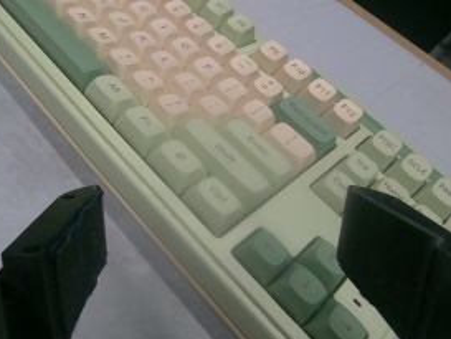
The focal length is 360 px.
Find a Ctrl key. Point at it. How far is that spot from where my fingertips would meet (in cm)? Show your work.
Where the fingertips would meet: pixel (222, 219), depth ≈ 11.2 cm
Ctrl key: pixel (210, 200), depth ≈ 14.4 cm
Ahead = object depth − fingertip depth = 14.4 − 11.2 = 3.2 cm
Right of the fingertips ≈ -0.2 cm
Down from the fingertips ≈ -0.5 cm
Distance = √(ahead² + right² + down²) = √(3.2² + (-0.2)² + (-0.5)²) = 3.2 cm
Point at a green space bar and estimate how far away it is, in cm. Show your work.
Pixel: (71, 55)
Edge pixels: (41, 47), (65, 25)
Size in the image = √((65 − 41)² + (47 − 25)²) = 33 px
True size ≈ 1.7 cm
Depth = focal length × true size / size in the image = 360 × 1.7 / 33 = 18.5 cm
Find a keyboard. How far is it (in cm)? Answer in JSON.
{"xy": [227, 143], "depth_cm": 16.5}
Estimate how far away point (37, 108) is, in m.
0.182
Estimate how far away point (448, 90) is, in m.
0.354
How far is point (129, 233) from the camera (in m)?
0.157
